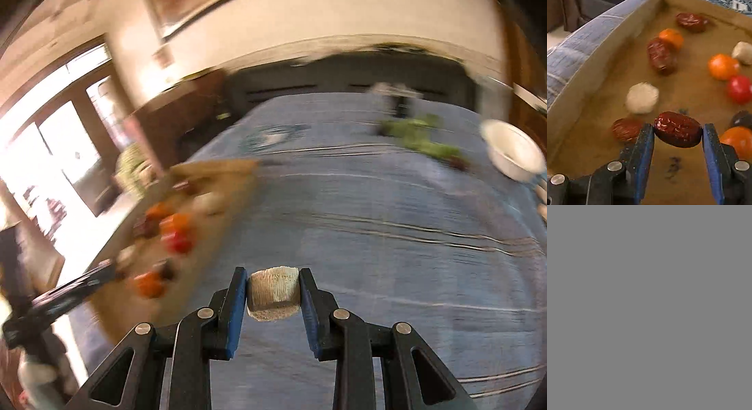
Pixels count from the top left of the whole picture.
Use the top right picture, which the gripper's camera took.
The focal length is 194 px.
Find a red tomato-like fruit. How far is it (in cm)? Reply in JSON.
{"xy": [739, 89], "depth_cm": 19.1}
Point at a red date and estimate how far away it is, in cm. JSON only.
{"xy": [677, 129], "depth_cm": 11.4}
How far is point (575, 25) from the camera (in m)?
1.260
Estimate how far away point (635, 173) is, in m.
0.072
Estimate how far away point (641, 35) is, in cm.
25.1
